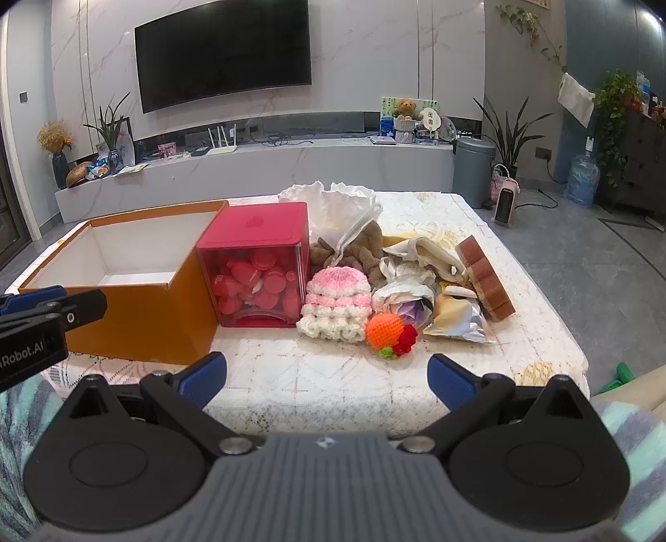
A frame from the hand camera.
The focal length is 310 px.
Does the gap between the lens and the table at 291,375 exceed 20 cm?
yes
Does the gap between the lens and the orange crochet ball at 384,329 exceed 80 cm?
no
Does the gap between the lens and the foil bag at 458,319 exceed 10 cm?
yes
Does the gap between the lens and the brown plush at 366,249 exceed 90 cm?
no
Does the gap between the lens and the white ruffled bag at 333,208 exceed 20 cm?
yes
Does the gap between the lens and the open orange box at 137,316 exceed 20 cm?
yes
